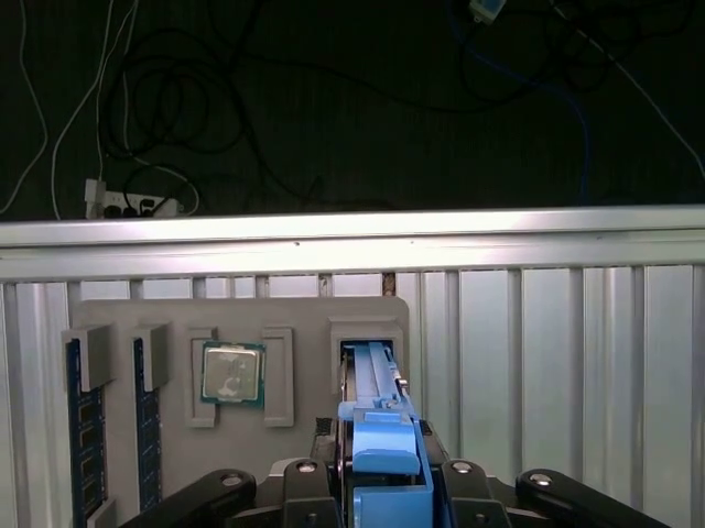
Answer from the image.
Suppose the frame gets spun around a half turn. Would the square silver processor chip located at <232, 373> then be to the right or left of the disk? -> right
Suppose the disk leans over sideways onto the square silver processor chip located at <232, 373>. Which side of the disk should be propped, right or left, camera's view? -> left
